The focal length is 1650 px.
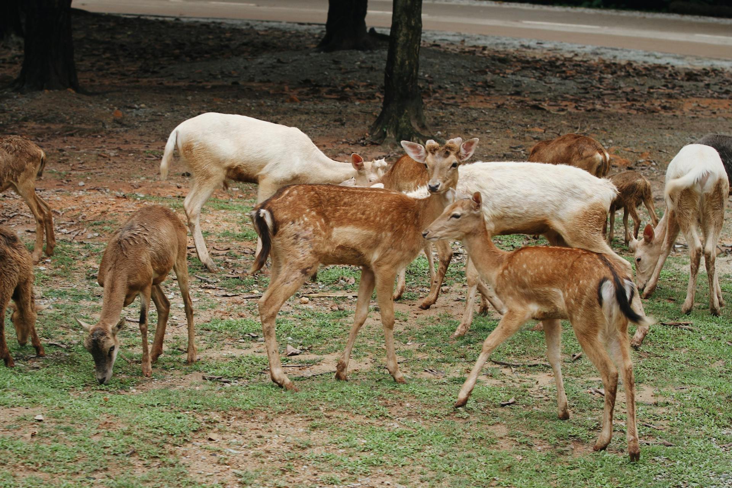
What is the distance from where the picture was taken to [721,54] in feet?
157

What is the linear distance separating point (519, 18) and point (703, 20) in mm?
6517

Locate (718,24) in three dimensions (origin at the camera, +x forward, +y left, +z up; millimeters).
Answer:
(56719, -12126, 7557)

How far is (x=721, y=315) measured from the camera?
1880cm

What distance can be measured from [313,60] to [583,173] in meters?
23.3

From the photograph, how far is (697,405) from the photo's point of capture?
14.0 meters

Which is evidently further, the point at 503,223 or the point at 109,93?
the point at 109,93

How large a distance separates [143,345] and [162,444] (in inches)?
101

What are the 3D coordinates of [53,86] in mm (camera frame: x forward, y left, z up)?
(33562, 6375, 3205)

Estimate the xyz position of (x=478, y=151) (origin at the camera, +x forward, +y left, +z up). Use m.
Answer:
(30.42, -2.07, 1.71)

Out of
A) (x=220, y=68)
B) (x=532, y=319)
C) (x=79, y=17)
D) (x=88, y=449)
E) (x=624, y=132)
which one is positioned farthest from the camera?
(x=79, y=17)

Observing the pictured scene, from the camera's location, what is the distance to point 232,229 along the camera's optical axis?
2297 centimetres

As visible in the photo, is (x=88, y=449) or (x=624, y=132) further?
(x=624, y=132)

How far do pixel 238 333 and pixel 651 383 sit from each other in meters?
4.21

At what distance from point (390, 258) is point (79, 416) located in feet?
12.0

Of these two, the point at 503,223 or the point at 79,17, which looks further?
the point at 79,17

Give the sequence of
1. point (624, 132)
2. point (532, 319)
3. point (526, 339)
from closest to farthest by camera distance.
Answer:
point (532, 319)
point (526, 339)
point (624, 132)

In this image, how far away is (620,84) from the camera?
41.2 meters

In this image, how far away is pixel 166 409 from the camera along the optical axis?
492 inches

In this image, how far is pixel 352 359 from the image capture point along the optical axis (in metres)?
15.8

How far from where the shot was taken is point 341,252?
47.5ft

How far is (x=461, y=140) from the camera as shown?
17.0 m

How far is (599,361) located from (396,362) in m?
2.79
